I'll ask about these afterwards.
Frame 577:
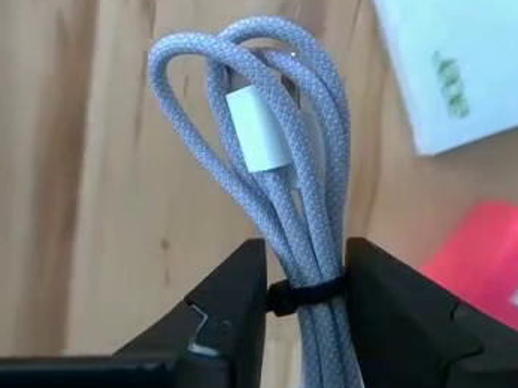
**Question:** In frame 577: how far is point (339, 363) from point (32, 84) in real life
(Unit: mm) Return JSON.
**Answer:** {"estimate_mm": 129}

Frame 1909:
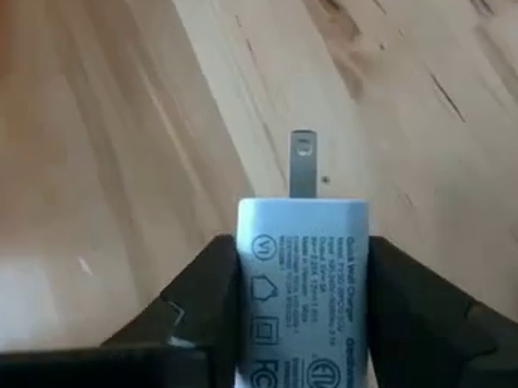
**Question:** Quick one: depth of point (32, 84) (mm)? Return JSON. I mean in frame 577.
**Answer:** {"estimate_mm": 158}

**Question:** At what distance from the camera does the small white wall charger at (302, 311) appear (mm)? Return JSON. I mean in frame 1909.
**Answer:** {"estimate_mm": 92}

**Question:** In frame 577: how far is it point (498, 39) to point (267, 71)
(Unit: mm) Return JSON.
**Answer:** {"estimate_mm": 87}

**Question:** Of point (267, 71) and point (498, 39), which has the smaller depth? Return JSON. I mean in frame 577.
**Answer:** {"estimate": "point (267, 71)"}

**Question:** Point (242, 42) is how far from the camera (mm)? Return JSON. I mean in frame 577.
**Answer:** {"estimate_mm": 99}

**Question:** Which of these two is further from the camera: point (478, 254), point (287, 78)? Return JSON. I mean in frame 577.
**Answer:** {"estimate": "point (478, 254)"}

